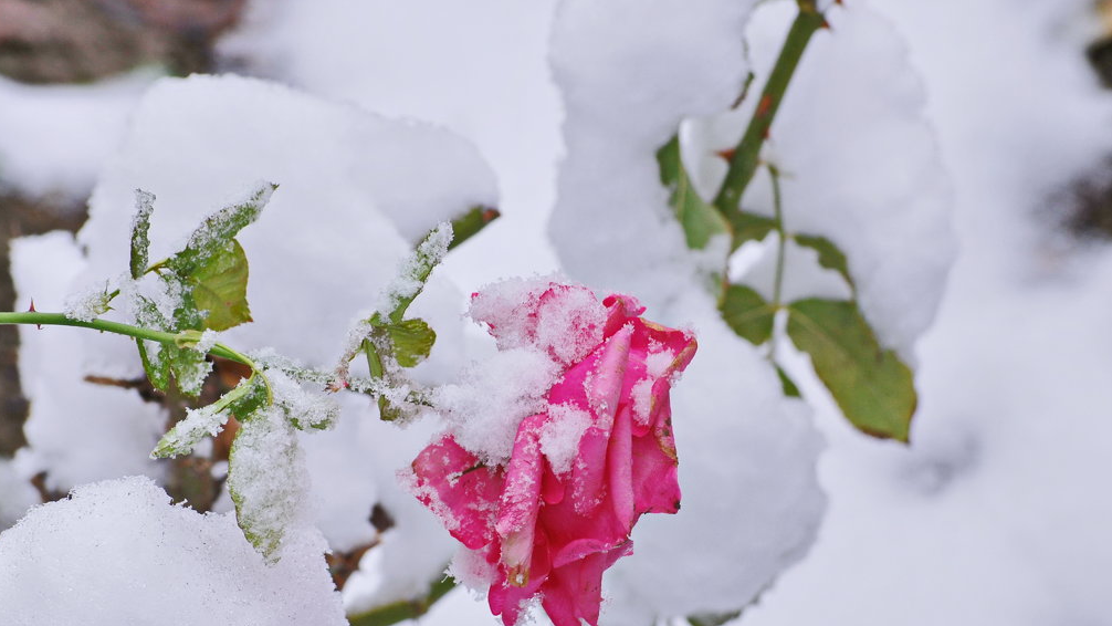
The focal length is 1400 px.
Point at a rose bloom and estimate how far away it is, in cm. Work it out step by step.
Pixel: (566, 455)
Endpoints: (505, 622), (625, 296)
Apparent size = √((625 - 505)² + (622 - 296)²) = 347 px
Physical size ≈ 6.8 cm
Distance = focal length · physical size / apparent size = 1400 · 6.8 / 347 = 27.4 cm
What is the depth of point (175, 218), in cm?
37.9
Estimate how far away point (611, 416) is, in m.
0.27
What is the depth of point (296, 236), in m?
0.39
